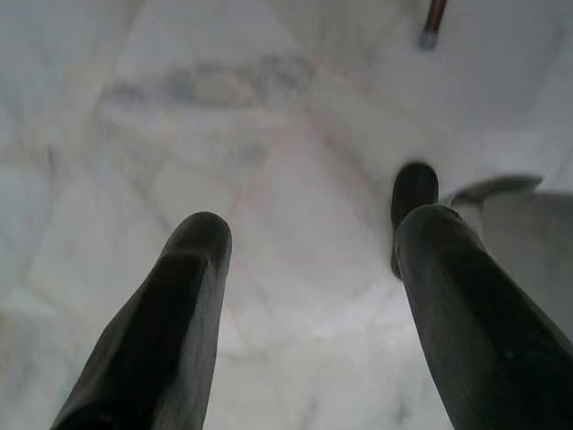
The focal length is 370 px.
**Question:** How distant is the surface at 391,408 from the surface at 422,68, in m? Leave out the unit.
**Answer:** 0.567

**Question:** Estimate depth: the surface at 293,375. Report lengths in m. Leave out the unit.
**Answer:** 0.653

**Question:** Estimate the distance between the camera and the surface at 149,127. Report lengths in m. Leave out the unit.
**Answer:** 0.640

**Question:** Quick one: depth of the surface at 422,68, in m? Leave out the unit.
**Answer:** 0.564

